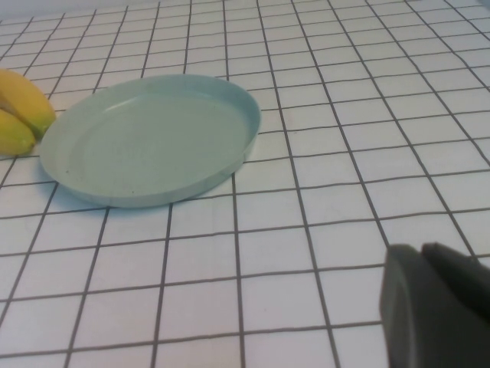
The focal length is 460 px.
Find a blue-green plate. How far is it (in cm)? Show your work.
Pixel: (154, 138)
Edges: (41, 163), (260, 121)
Apparent span = √((260 - 41)² + (163 - 121)²) = 223 px
True span ≈ 19.5 cm
Depth = focal length × true span / apparent span = 460 × 19.5 / 223 = 40.2 cm
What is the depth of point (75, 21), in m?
0.754
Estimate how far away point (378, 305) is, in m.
0.280
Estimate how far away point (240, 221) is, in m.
0.349
